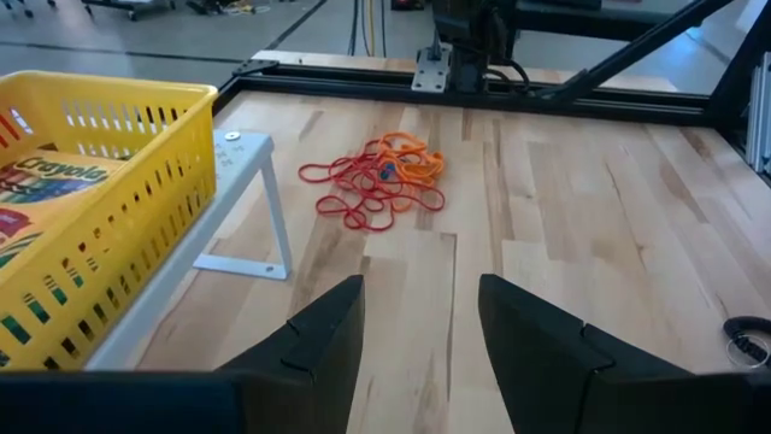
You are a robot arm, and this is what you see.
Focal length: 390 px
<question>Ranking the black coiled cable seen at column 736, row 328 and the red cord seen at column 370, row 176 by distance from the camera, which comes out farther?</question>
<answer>The red cord.</answer>
